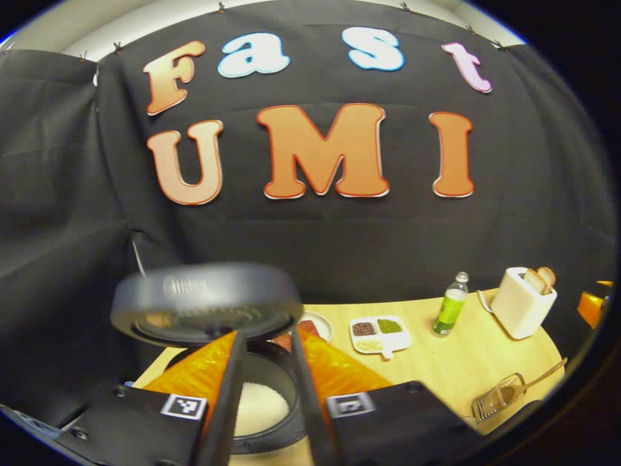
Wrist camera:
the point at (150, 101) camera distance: 63 cm
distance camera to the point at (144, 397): 5 cm
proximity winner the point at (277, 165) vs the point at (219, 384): The point at (219, 384)
